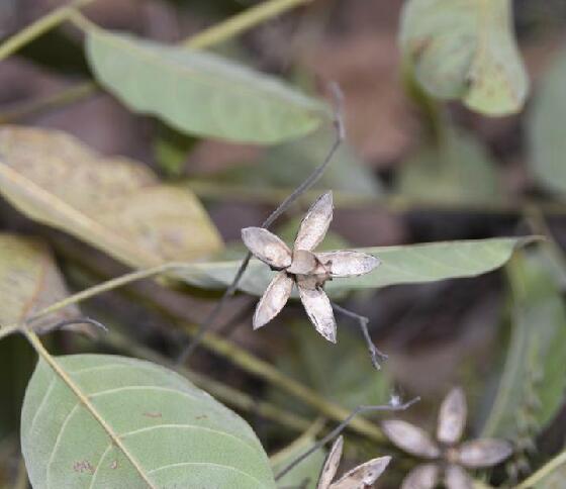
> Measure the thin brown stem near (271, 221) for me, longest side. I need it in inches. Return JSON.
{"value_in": 2.6}
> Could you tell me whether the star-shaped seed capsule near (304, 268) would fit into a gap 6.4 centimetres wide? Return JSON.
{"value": true}
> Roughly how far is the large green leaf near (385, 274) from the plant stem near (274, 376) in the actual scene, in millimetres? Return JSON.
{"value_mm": 83}
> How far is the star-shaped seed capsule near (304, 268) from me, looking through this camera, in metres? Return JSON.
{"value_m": 0.265}
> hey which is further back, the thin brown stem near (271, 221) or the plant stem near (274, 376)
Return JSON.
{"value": "plant stem"}
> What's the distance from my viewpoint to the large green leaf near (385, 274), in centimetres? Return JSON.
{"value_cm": 29.1}
